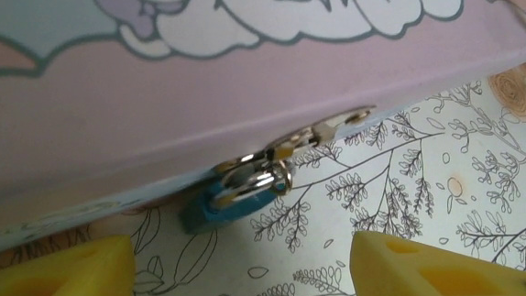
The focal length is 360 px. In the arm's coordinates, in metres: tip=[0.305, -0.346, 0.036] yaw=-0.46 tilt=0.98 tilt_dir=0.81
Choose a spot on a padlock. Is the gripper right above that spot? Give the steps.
Padlock: at (215, 210)
Where the gripper would land: (218, 255)
Gap right in the picture: about -0.010 m
Gap up in the picture: about 0.007 m
Picture right, in the arm's axes = (cos(yaw), sin(yaw)) = (cos(-0.46), sin(-0.46)) = (0.896, -0.444)
Picture up, in the arm's axes = (-sin(yaw), cos(yaw)) = (0.444, 0.896)
Move = gap right * picture right + gap up * picture up = -0.010 * (0.896, -0.444) + 0.007 * (0.444, 0.896) = (-0.006, 0.011) m
New position = tip + move = (0.305, -0.346) + (-0.006, 0.011) = (0.299, -0.335) m
Length of the move = sqrt((-0.006)^2 + 0.011^2) = 0.013 m
Lined up (within 0.02 m)? 0.013 < 0.02, so yes
